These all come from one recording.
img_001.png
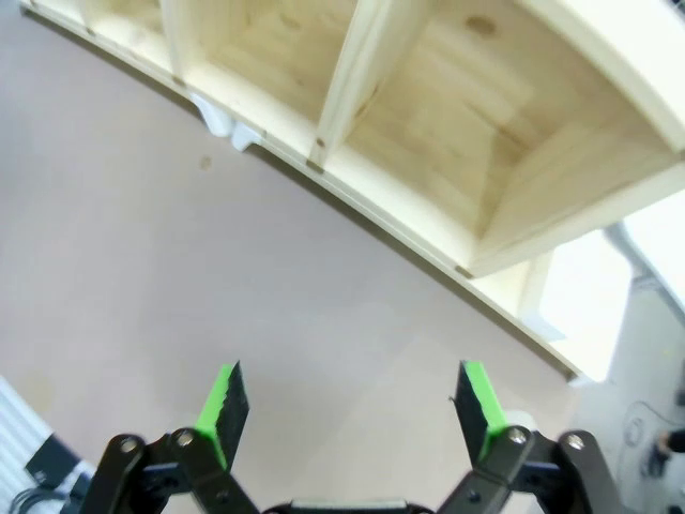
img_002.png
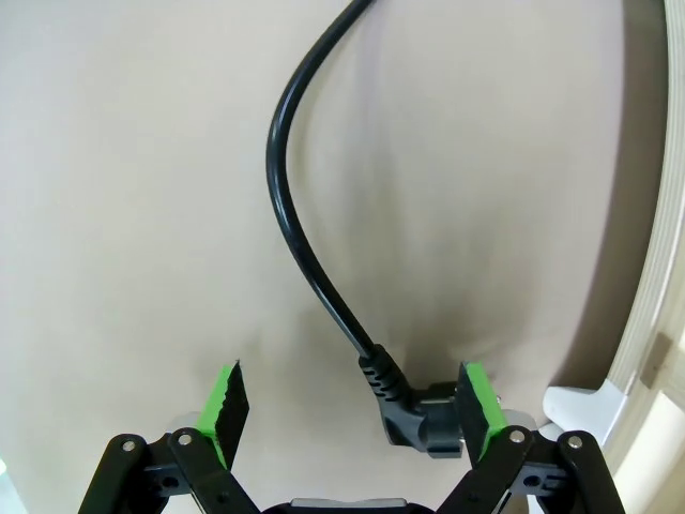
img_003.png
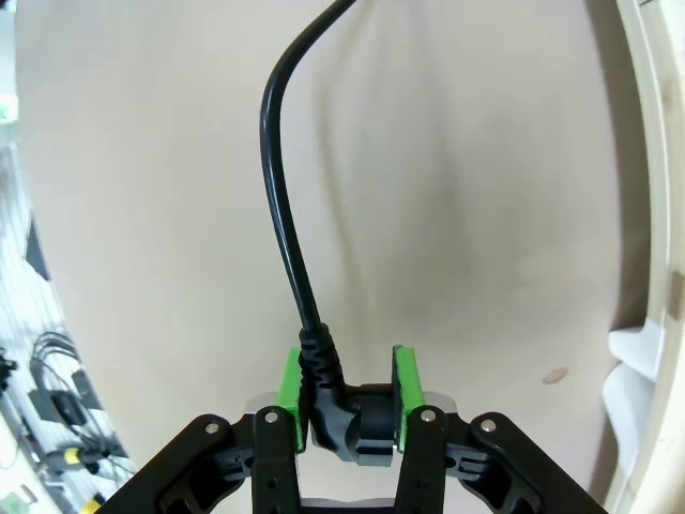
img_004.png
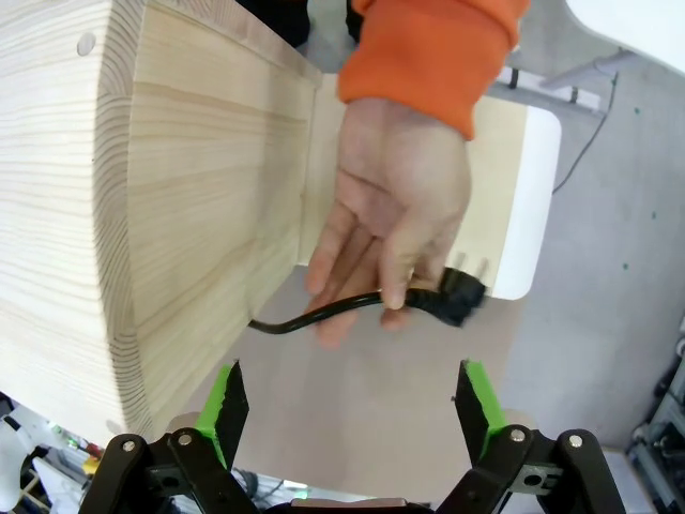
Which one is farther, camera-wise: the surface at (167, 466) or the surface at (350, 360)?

the surface at (350, 360)

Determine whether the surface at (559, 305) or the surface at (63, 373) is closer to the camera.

the surface at (63, 373)

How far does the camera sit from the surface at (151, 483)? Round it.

9 cm

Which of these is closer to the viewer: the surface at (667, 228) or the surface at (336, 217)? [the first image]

the surface at (336, 217)

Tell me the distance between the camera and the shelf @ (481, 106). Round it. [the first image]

41 cm

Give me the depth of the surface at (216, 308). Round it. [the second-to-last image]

23 cm

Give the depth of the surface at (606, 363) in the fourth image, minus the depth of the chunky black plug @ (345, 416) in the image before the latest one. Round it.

125 cm

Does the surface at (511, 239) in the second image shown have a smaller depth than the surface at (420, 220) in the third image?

yes

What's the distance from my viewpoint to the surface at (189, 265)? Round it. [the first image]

39 cm

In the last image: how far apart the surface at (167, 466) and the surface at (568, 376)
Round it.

173 cm

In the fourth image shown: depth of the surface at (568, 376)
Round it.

142 cm

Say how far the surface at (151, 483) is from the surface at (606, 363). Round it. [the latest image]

180 cm

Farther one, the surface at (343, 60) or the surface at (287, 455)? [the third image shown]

the surface at (343, 60)

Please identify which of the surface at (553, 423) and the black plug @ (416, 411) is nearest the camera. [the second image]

the black plug @ (416, 411)

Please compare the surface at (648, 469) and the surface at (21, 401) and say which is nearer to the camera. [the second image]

the surface at (648, 469)

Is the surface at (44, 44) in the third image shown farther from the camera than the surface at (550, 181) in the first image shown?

no

